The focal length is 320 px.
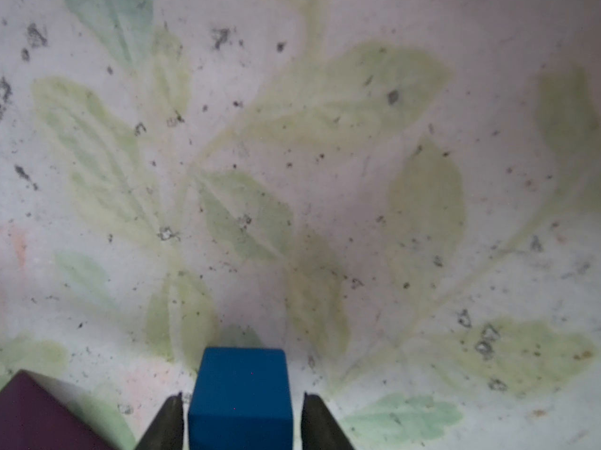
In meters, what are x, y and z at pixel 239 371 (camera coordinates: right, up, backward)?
(-0.020, -0.044, -0.100)

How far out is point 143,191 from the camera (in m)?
0.10

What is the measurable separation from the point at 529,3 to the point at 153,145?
11.0cm

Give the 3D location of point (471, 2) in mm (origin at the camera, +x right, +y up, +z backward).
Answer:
(44, 56, -97)

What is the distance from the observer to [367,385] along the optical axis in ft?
0.40

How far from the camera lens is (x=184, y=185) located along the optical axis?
97mm

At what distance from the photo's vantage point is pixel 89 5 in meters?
0.08

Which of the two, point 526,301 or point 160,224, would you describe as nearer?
point 160,224

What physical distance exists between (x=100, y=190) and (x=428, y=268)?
0.11 m

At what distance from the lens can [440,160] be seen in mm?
106

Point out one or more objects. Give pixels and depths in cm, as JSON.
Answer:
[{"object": "blue block", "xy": [240, 418], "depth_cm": 8.4}, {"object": "purple block", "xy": [33, 438], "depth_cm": 9.3}]

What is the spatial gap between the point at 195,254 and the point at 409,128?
0.249 feet

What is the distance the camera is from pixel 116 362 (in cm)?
10.8

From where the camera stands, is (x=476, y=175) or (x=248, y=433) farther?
(x=476, y=175)

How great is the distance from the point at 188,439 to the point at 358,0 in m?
0.12

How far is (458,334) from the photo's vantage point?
12.0 centimetres

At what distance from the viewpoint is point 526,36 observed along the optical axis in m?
0.10
